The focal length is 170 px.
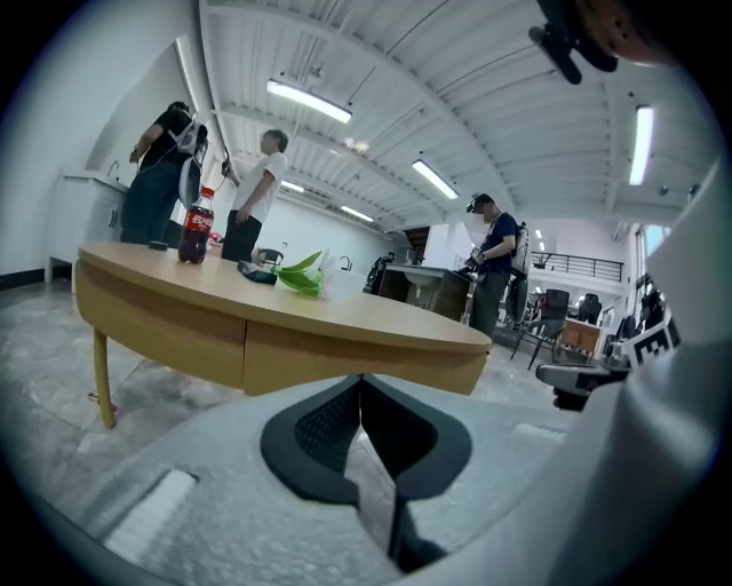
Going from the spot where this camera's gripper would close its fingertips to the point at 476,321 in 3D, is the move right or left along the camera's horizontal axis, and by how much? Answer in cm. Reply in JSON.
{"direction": "right", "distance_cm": 103.3}

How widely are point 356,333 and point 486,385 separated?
1.401m

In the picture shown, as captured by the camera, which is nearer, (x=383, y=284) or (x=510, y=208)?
(x=383, y=284)

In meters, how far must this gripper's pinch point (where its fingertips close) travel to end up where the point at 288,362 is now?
0.124

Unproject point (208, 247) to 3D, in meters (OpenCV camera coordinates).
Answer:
(-3.278, -0.893, 2.924)

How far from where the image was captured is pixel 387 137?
7.624 ft

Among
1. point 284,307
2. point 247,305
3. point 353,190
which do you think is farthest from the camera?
point 353,190

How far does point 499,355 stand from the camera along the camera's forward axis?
186.2cm

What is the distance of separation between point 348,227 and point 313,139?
2.883 meters

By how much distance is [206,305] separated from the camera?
141mm

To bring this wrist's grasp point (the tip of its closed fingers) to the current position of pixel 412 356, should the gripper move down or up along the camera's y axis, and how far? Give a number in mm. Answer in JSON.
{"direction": "down", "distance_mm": 38}

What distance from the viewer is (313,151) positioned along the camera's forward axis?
10.122 feet

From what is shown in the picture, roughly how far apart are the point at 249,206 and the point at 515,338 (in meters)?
4.151

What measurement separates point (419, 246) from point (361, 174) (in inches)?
111.48

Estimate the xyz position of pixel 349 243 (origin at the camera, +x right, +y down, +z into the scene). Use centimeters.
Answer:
(-39.6, -146.4, 533.4)

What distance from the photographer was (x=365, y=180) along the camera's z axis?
3.904 meters

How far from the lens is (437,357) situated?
23.4cm

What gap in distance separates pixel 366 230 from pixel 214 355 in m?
5.568

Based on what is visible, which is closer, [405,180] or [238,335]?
[238,335]

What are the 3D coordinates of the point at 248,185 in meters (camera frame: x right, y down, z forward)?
(-0.895, -0.820, 1.101)

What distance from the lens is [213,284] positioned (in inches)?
7.16

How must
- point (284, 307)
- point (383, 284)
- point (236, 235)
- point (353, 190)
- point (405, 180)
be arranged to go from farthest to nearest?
point (353, 190), point (405, 180), point (383, 284), point (236, 235), point (284, 307)

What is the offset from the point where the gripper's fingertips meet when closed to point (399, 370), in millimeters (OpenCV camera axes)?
(44, 58, 112)

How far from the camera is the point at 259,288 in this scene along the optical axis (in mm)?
239

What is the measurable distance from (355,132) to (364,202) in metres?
2.678

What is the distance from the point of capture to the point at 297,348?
0.603 feet

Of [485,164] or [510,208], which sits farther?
[510,208]
